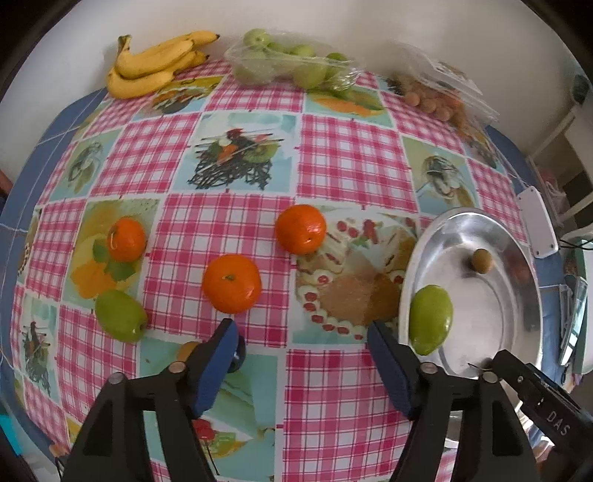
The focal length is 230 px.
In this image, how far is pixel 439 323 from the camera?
136mm

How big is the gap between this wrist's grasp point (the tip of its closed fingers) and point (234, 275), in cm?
4.7

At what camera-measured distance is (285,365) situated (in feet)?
0.489

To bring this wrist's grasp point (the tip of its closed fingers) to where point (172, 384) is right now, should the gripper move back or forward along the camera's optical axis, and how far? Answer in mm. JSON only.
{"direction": "back", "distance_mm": 70}

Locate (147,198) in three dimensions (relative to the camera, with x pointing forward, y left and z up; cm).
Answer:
(17.7, 14.6, 5.9)

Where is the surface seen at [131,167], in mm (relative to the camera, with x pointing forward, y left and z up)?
(186, 189, 104)

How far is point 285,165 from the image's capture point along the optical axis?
20.1 centimetres

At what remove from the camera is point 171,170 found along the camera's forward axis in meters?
0.188

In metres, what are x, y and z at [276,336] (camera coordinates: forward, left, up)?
(0.155, 0.017, -0.054)

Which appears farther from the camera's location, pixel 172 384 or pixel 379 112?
pixel 379 112

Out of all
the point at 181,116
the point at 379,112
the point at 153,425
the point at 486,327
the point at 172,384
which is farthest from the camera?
the point at 379,112

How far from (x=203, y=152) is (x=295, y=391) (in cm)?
23.0

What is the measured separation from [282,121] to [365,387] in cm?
27.0

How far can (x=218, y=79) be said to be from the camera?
9.78 inches

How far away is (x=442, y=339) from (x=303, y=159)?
0.197 meters

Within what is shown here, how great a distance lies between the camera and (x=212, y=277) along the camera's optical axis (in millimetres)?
132

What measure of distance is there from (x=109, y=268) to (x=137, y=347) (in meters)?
0.077

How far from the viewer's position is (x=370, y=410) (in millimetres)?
142

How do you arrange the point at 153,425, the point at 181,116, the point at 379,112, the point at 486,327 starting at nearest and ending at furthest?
the point at 153,425 < the point at 486,327 < the point at 181,116 < the point at 379,112

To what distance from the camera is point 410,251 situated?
0.187 meters

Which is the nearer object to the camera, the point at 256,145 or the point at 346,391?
the point at 346,391

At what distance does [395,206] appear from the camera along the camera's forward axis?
0.199m

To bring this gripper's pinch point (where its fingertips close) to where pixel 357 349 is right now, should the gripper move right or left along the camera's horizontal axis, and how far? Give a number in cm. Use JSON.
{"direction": "right", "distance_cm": 4.3}

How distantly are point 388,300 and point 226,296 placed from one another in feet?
0.401

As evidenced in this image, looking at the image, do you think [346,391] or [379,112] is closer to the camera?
[346,391]

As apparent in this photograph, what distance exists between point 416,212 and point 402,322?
4.75 inches

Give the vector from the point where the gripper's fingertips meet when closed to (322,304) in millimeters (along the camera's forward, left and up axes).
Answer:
(35, -17, 2)
